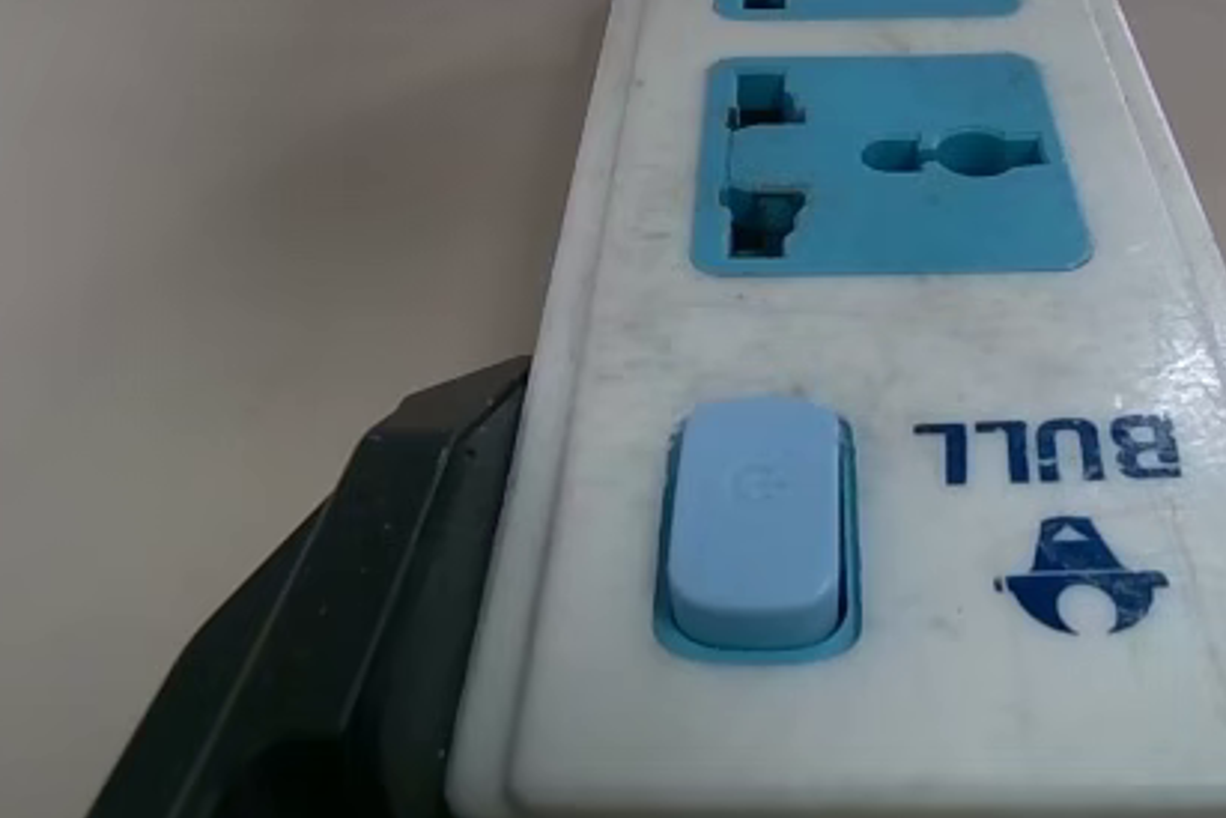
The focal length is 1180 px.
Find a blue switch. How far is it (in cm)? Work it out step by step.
Location: (756, 544)
Edge pixels: (666, 528), (851, 528)
Apparent size = 851 - 666 = 185 px
Real size ≈ 1.1 cm
Distance from the camera = focal length · real size / apparent size = 1180 · 1.1 / 185 = 7.0 cm
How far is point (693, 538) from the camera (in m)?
0.072
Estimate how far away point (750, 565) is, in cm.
7.1
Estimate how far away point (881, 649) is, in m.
0.070
